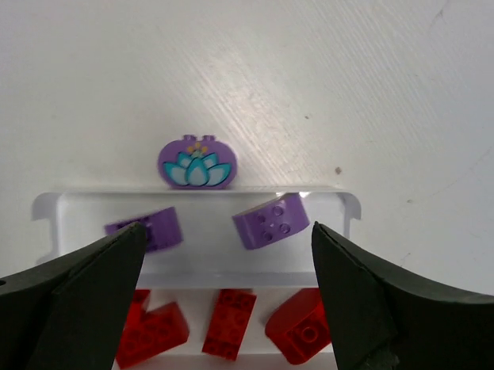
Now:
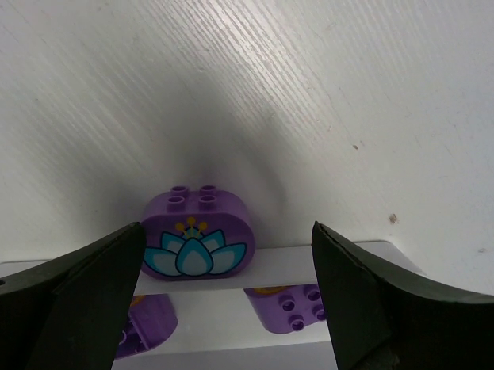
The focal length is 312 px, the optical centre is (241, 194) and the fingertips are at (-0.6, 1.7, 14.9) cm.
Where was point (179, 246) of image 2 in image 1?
[188, 162]
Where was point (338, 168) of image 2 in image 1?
[296, 131]
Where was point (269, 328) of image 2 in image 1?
[247, 246]
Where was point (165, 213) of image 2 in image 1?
[181, 139]
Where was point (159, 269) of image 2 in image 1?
[174, 179]
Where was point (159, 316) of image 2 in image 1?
[169, 227]
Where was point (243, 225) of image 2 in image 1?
[230, 150]
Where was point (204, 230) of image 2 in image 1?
[205, 152]
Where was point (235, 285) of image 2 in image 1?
[222, 196]
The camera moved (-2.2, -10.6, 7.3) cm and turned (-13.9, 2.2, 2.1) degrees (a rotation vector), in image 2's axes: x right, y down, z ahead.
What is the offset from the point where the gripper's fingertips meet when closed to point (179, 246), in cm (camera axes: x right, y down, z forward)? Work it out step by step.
Match in image 1: (188, 162)
Lens distortion: small
Corrected for the turn = (188, 162) rotated by (13.9, -2.2, -2.1) degrees = (170, 84)
Disparity in y = 84 - 246 = -162 px
Pixels from centre = 84 - 194 = -110 px
Depth = (focal length · move down - pixels from centre · move ahead) / disparity = (312 · (-10.6) - (-110) · 7.3) / (-162) = (-3307.2 - (-803)) / (-162) = -2504.2 / (-162) = 15.5 cm
Right of the camera = (x - centre x) · depth / focal length = (179 - 241) · 15.5 / 312 = -3.1 cm
Down from the camera = (y - centre y) · depth / focal length = (246 - 194) · 15.5 / 312 = 2.6 cm
From the fingertips = (right, down, depth) - fingertips = (-3.1, 2.6, 15.5) - (-0.6, 1.7, 14.9) = (-2.5, 0.9, 0.6) cm
Would closing now pinch that exact spot? maybe
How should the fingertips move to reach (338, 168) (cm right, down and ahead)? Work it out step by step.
Match in image 1: (296, 131)
Lens distortion: small
Corrected for the turn = (296, 131) rotated by (13.9, -2.2, -2.1) degrees = (284, 45)
Disparity in y = 45 - 168 = -123 px
Pixels from centre = 45 - 194 = -149 px
Depth = (focal length · move down - pixels from centre · move ahead) / disparity = (312 · (-10.6) - (-149) · 7.3) / (-123) = (-3307.2 - (-1087.7)) / (-123) = -2219.5 / (-123) = 18.0 cm
Right of the camera = (x - centre x) · depth / focal length = (338 - 241) · 18.0 / 312 = 5.6 cm
Down from the camera = (y - centre y) · depth / focal length = (168 - 194) · 18.0 / 312 = -1.5 cm
From the fingertips = (right, down, depth) - fingertips = (5.6, -1.5, 18.0) - (-0.6, 1.7, 14.9) = (6.2, -3.2, 3.1) cm
Would closing now pinch that exact spot? no
